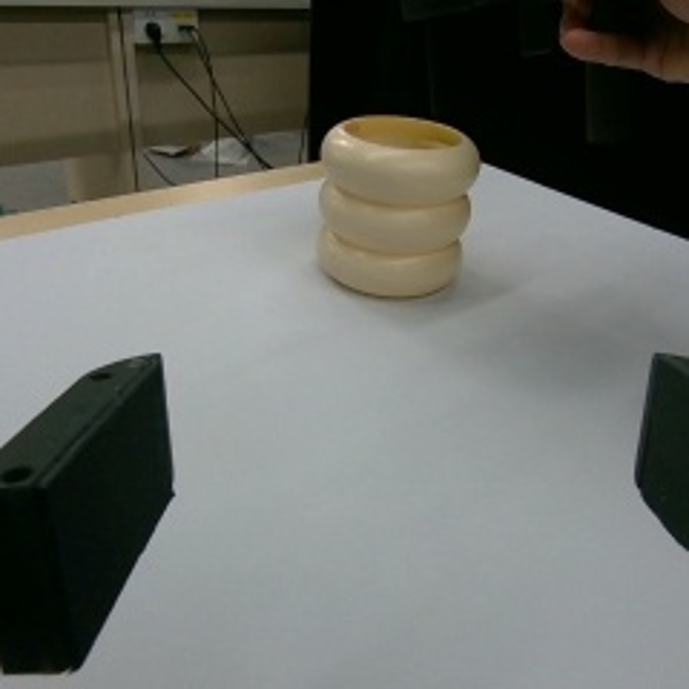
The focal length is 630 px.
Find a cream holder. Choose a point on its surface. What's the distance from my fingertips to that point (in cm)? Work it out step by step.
Where the fingertips would meet: at (409, 386), depth ≈ 11.4 cm
Cream holder: at (400, 162), depth ≈ 36.5 cm
Ahead = object depth - fingertip depth = 36.5 - 11.4 = 25.1 cm
Right of the fingertips ≈ 1.6 cm
Down from the fingertips ≈ -11.5 cm
Distance = √(ahead² + right² + down²) = √(25.1² + 1.6² + (-11.5)²) = 27.7 cm
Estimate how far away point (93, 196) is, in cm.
197.3
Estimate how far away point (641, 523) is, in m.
0.272
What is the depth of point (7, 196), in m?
2.082
